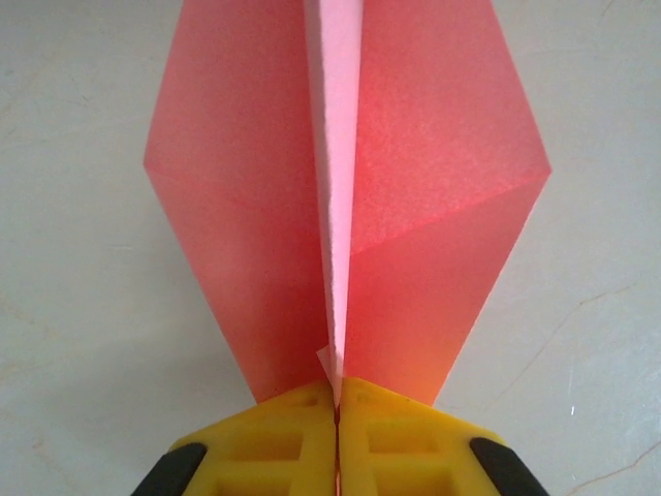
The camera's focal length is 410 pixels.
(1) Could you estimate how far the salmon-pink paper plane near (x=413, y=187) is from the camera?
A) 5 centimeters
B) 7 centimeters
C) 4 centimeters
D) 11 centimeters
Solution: D)
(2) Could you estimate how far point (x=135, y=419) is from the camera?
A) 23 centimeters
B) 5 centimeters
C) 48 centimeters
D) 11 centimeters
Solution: D)
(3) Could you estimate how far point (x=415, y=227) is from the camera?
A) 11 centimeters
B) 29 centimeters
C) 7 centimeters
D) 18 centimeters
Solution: A)
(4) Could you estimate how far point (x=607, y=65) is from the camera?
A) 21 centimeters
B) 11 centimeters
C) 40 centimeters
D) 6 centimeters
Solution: B)
